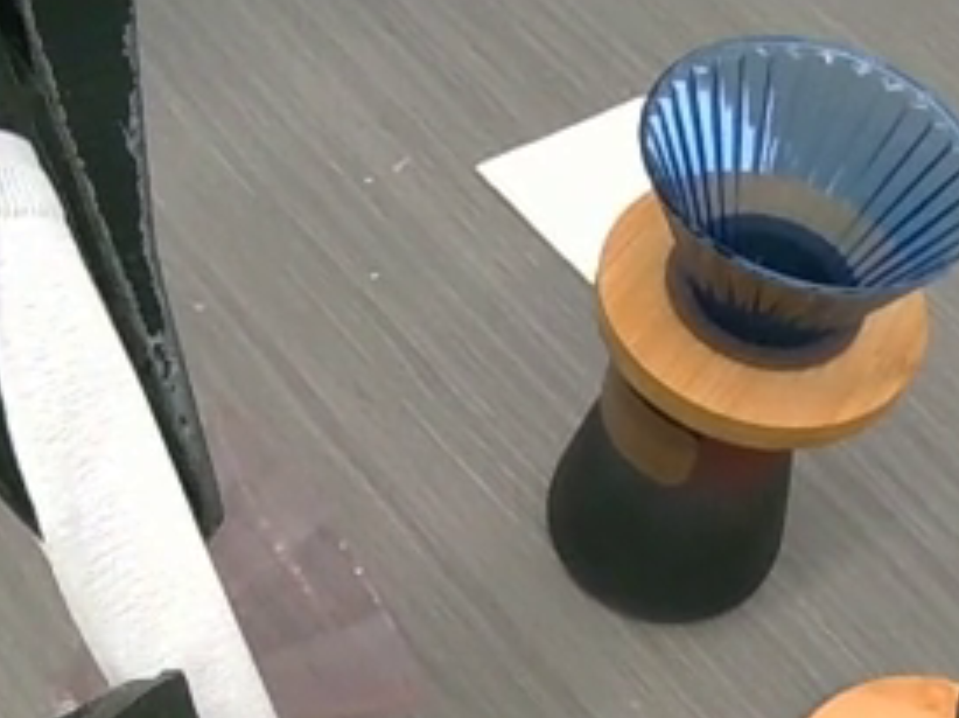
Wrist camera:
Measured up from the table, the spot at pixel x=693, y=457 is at 3.6 in.
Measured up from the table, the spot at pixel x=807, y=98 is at 7.2 in.
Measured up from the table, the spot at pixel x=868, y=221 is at 6.4 in.
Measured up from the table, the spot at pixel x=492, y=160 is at 0.0 in.
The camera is 17.2 in above the table.
